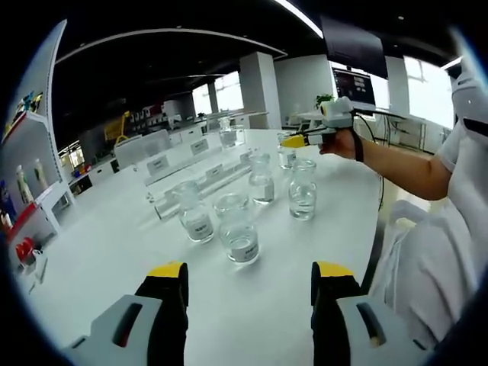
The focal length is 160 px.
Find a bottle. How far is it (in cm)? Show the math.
Location: (302, 191)
Edges: (288, 189), (316, 189)
Size in the image = 316 − 288 = 28 px
Real size ≈ 4.3 cm
Depth = focal length × real size ÷ size in the image = 160 × 4.3 ÷ 28 = 24.6 cm
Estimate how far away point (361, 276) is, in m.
0.138
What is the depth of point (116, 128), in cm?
169.6
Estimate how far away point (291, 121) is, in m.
2.771
